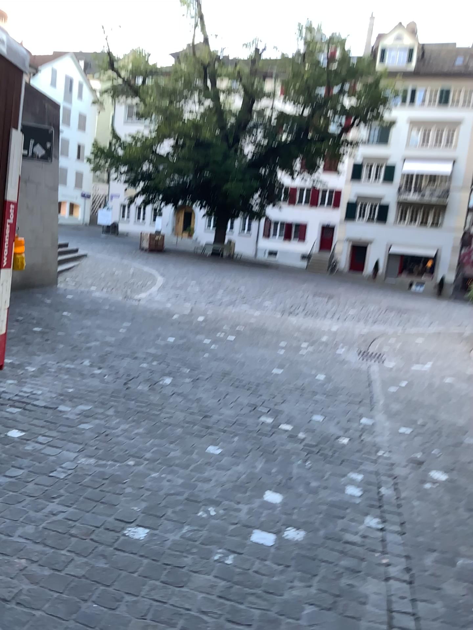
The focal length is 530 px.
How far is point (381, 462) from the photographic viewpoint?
11.7 ft

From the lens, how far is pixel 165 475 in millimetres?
2889

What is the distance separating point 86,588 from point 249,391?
9.39ft

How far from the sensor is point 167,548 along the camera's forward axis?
87.5 inches

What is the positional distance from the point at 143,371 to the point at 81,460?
1.79 metres

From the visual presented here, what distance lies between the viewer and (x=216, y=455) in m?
3.26

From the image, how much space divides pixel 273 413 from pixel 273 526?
171 centimetres

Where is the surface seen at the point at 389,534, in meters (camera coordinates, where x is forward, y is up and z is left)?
(2.64, -1.14, -0.77)

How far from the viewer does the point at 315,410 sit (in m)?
4.46

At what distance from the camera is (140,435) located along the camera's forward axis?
339 centimetres

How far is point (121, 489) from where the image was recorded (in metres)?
2.65

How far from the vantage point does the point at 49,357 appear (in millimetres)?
4801

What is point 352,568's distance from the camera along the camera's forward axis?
2.29 m

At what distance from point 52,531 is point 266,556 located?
92cm

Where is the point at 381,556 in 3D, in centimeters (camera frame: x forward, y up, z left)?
(243, -115, -68)

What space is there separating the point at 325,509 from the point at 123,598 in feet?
4.19

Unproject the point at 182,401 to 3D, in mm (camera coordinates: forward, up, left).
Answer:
(4152, -736, 421)
